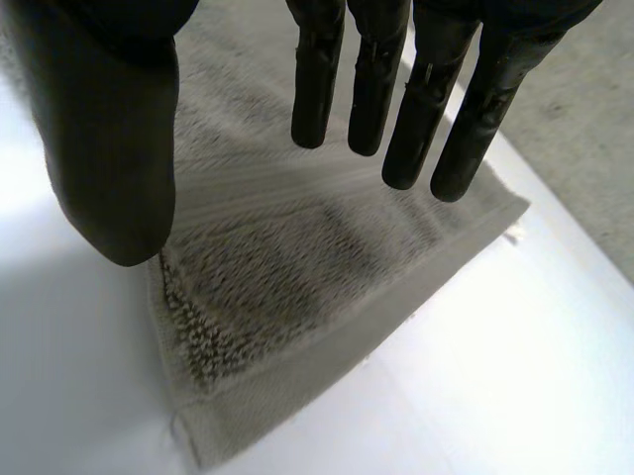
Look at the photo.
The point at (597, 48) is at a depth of 20.4 inches.
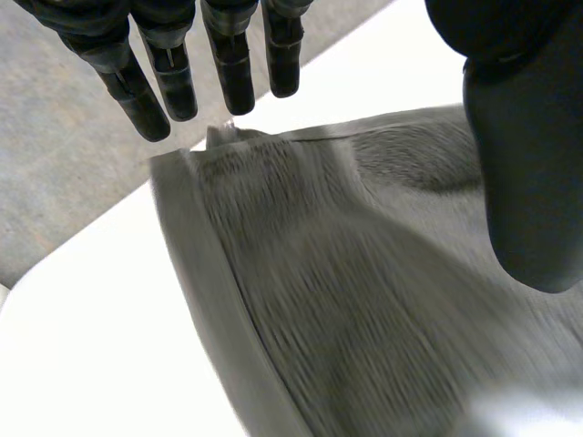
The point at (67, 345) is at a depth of 15.3 inches.
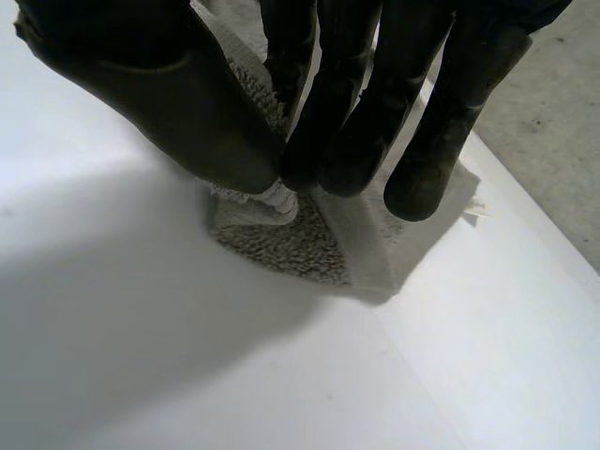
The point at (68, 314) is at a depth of 4.4 inches.
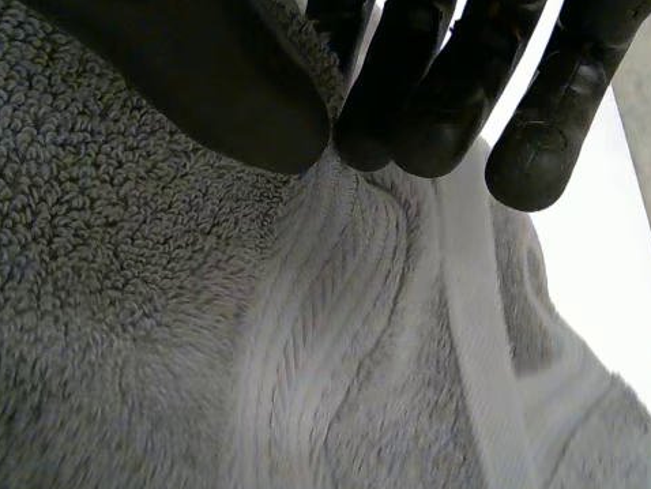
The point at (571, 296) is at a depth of 15.1 inches.
